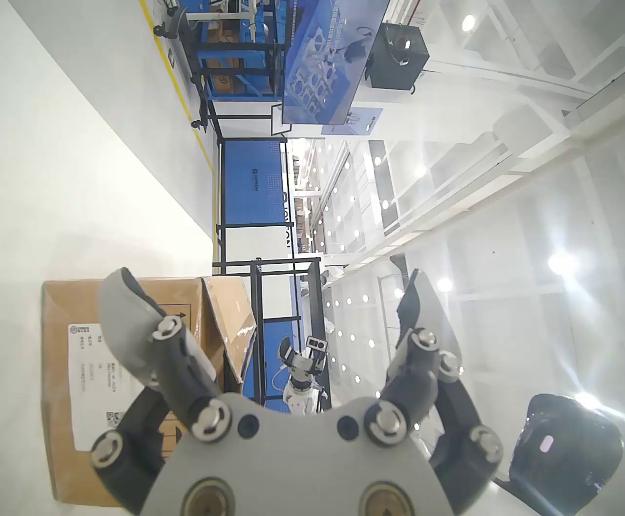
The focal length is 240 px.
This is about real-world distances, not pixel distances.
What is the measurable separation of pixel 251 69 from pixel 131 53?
1405mm

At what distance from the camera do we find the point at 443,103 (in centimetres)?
326.9

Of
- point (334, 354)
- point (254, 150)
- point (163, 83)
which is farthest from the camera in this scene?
point (334, 354)

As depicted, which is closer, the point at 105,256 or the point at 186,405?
the point at 186,405

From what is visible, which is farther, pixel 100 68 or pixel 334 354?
pixel 334 354

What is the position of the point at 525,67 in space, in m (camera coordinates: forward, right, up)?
(2.903, 3.197, 2.748)

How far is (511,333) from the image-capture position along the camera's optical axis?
362.0 cm

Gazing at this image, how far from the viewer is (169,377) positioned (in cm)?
7.1

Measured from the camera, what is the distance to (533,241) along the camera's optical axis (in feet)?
12.056

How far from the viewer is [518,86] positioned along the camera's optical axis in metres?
3.140

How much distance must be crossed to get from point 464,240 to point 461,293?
102.1cm

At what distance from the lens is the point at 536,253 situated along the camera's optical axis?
11.869ft

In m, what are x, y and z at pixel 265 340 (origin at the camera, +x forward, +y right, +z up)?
(3.136, -0.443, -1.045)

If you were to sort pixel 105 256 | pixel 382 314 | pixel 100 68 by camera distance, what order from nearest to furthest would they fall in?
pixel 105 256 → pixel 100 68 → pixel 382 314

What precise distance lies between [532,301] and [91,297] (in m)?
5.176

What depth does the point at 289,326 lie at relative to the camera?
3.196 m

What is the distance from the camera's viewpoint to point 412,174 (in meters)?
5.007

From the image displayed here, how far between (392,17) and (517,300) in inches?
181.40

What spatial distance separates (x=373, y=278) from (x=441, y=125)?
3.706 meters

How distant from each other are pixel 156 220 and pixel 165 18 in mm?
2385

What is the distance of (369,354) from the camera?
594.7 centimetres

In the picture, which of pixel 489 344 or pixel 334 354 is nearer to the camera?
pixel 489 344

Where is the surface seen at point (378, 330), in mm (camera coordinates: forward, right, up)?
(5866, 2002, -1704)
